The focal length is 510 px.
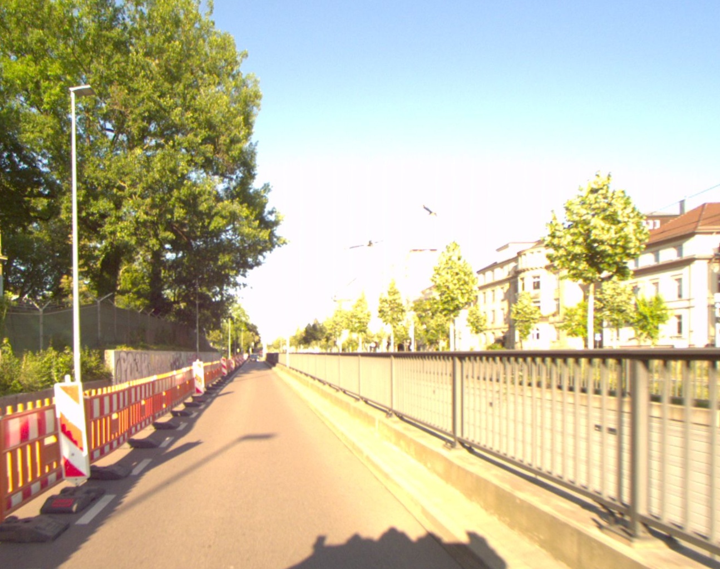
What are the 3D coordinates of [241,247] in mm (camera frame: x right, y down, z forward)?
(-7711, -2398, 32062)

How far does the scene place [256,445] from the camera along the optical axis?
861 cm

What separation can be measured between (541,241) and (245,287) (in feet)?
107

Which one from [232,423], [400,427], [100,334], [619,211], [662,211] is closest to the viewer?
[400,427]

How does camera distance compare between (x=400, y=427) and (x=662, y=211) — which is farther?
(x=662, y=211)

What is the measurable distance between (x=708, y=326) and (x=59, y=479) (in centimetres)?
6183

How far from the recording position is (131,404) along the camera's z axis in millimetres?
8066

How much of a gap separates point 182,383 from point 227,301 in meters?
30.1

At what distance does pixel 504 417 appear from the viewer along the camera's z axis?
4274mm

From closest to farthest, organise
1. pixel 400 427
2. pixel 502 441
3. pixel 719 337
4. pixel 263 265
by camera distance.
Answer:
pixel 502 441
pixel 400 427
pixel 263 265
pixel 719 337

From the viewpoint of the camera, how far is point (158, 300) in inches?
1627

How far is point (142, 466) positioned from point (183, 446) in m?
1.63

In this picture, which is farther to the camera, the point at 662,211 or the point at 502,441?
the point at 662,211

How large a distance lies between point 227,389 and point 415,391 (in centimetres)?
1634

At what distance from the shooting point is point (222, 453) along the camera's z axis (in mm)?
7986

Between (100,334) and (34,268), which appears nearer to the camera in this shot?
(100,334)

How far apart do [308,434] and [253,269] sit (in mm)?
26265

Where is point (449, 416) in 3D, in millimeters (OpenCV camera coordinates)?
(858, 1347, 5283)

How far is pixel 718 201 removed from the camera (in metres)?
64.4

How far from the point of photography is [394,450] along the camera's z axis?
672cm

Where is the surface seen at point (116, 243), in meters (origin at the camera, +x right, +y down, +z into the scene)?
(-12.09, -2.13, 23.69)

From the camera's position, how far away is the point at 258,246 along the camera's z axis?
101ft

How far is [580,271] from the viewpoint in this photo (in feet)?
45.6
